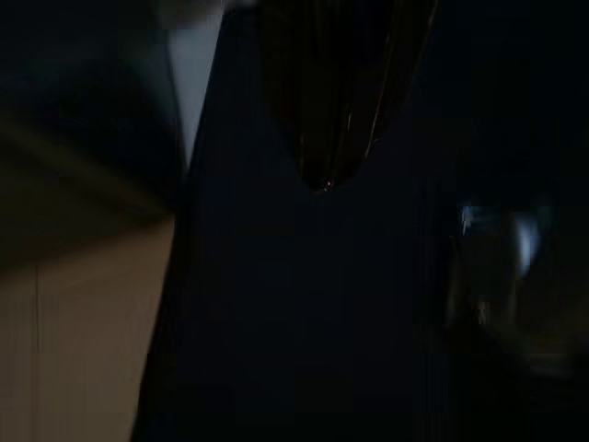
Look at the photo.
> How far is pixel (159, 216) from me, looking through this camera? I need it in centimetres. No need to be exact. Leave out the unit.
84
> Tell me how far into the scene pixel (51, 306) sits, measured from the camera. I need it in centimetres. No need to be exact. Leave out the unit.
86
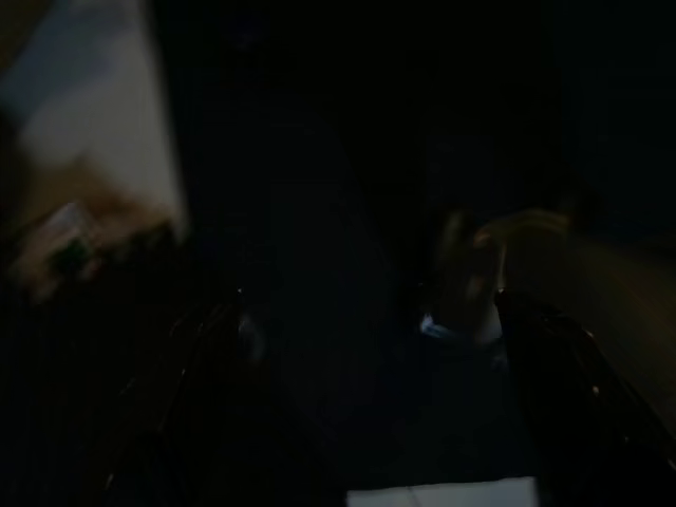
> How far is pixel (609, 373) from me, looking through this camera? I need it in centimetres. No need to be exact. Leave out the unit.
7
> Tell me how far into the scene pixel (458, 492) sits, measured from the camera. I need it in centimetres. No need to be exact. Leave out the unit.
77
